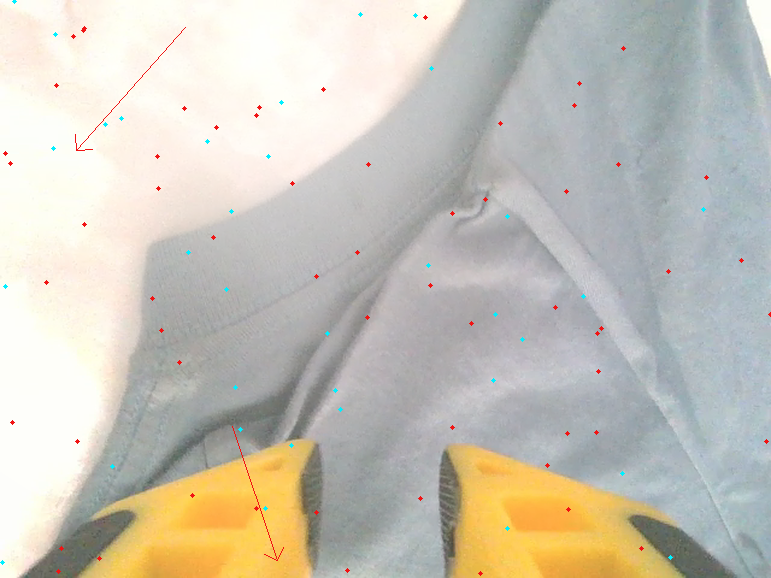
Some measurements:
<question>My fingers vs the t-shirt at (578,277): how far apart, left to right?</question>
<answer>right by 6.0 cm</answer>
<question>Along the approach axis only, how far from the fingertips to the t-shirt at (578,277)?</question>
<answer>6.3 cm</answer>
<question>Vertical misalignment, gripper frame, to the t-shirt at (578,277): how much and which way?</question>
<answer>up by 1.3 cm</answer>
